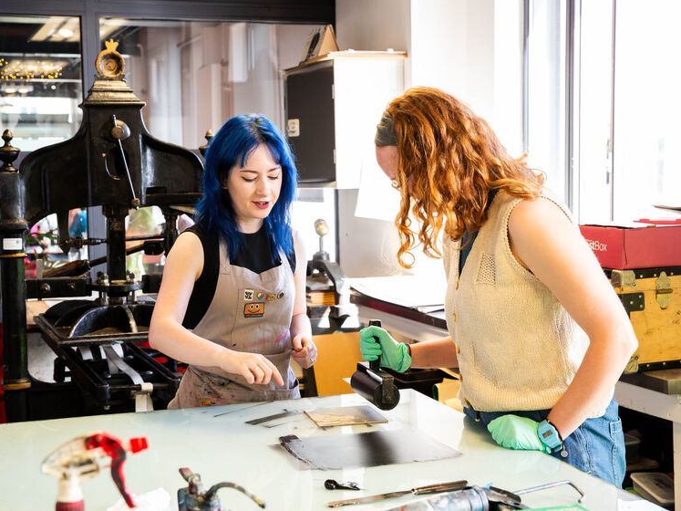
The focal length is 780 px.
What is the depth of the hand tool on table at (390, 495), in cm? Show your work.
Edge pixels: (328, 506), (468, 483)
Actual size ≈ 22.2 cm
Size in pixels = √((468 − 328)² + (506 − 483)²) = 142 px
Depth = focal length × actual size ÷ size in pixels = 780 × 22.2 ÷ 142 = 121.9 cm
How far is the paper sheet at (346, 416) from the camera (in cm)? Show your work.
Edge pixels: (310, 419), (381, 413)
Actual size ≈ 15.0 cm
Size in pixels = √((381 − 310)² + (419 − 413)²) = 71 px
Depth = focal length × actual size ÷ size in pixels = 780 × 15.0 ÷ 71 = 164.8 cm
